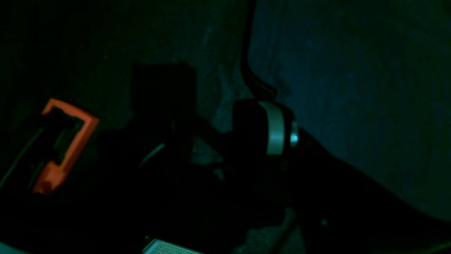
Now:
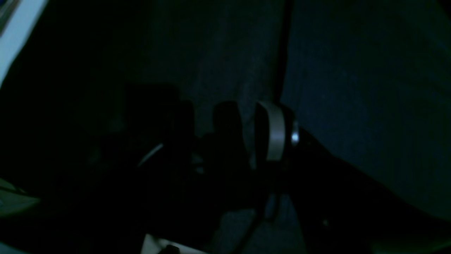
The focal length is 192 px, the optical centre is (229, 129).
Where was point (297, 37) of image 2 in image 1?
out of view
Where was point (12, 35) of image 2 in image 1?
out of view
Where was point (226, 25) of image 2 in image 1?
out of view
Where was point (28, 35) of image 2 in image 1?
out of view
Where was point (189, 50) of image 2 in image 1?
out of view
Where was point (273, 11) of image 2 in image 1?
out of view
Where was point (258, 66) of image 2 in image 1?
[227, 10]
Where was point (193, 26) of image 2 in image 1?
out of view
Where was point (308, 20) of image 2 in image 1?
out of view
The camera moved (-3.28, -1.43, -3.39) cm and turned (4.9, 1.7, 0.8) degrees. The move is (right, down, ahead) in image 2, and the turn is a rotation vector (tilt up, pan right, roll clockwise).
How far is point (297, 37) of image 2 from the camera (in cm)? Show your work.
In image 1: out of view, so can't triangulate
Depth by eye: about 18.1 cm
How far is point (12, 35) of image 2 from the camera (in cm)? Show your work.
In image 1: out of view, so can't triangulate
Depth by eye: about 15.3 cm
